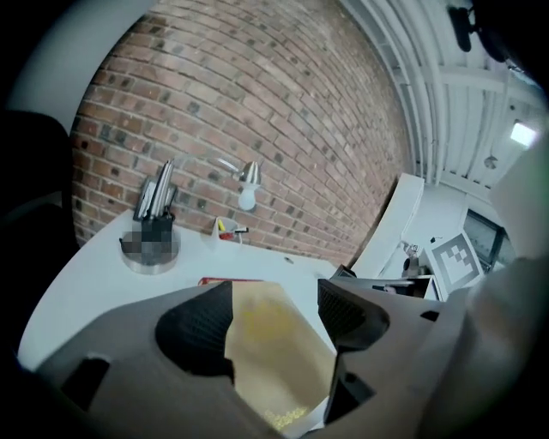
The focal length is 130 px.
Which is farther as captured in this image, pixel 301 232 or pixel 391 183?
pixel 391 183

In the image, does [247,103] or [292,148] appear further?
[292,148]

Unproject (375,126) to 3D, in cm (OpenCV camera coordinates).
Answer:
(71.5, -65.5, 66.5)

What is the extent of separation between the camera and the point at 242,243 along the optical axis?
58.1 centimetres

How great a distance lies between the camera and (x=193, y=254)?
13.67 inches

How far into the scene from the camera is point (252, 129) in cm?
40.7

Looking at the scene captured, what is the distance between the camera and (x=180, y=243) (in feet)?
1.157

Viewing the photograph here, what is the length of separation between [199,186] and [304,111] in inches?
20.34

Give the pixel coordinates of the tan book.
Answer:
(274, 343)

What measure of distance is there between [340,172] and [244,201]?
61.3 cm

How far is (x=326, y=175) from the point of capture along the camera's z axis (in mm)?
643

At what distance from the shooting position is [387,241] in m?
1.028

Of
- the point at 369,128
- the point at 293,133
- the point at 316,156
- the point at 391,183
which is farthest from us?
the point at 391,183

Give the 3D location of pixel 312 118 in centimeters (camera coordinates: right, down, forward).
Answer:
(16.9, -44.1, 47.8)

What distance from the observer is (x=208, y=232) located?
19.20 inches

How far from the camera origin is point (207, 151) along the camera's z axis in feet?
1.231

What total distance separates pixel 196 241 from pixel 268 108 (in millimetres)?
549

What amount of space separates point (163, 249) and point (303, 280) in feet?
1.679
